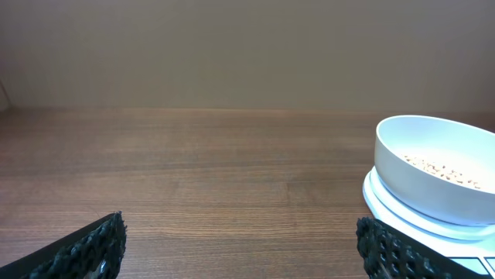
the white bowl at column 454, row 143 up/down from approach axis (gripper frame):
down 8.4 cm
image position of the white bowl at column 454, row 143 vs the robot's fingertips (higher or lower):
higher
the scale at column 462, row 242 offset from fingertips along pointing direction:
12.1 cm
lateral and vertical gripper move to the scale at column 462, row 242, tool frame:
right 23.0 cm; down 14.4 cm
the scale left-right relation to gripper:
right
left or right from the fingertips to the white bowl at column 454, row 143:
right
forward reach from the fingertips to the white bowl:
23.9 cm
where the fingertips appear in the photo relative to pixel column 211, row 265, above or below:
above
